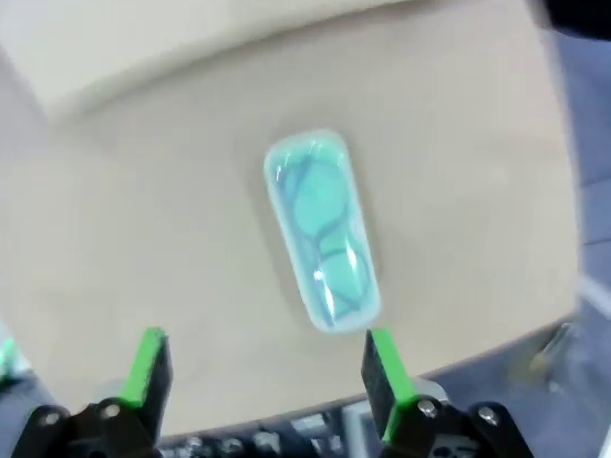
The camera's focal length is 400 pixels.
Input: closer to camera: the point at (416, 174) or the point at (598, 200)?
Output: The point at (416, 174)
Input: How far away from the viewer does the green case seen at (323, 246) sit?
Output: 12.0 in
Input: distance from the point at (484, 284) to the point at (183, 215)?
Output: 10.9 in
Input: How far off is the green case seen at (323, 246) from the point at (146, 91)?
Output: 7.2 in
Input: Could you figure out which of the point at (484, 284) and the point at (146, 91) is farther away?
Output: The point at (484, 284)
